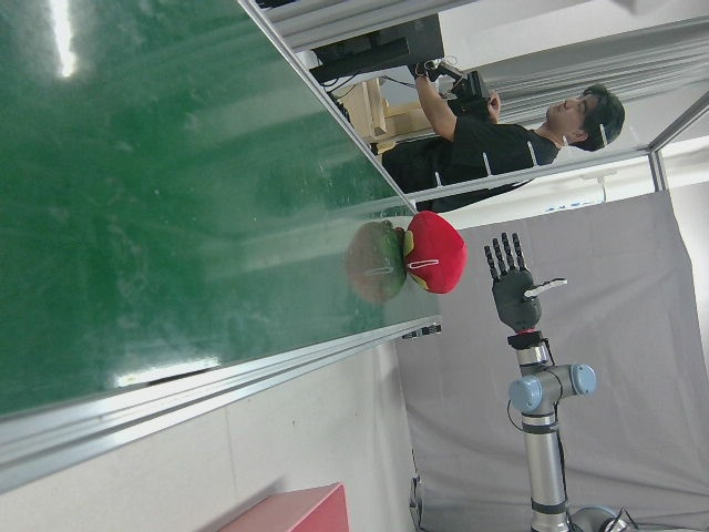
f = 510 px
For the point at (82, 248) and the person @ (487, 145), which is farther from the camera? The person @ (487, 145).
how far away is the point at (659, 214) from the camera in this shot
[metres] 1.60 metres.
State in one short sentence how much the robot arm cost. I can't tell the robot arm's price from the photo.
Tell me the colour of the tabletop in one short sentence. The tabletop is green.
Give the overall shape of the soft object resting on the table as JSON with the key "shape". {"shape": "round"}
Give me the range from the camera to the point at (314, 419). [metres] 0.92 metres.
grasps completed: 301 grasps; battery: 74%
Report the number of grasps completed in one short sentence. 301 grasps have been completed.
